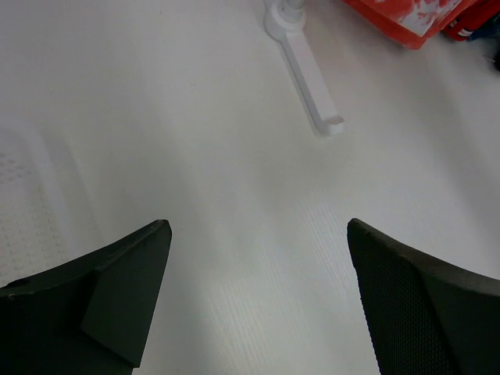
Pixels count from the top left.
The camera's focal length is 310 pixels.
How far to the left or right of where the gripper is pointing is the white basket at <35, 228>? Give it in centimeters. I'd say 25.7 cm left.
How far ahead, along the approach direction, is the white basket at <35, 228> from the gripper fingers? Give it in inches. About 4.2 in along the axis.
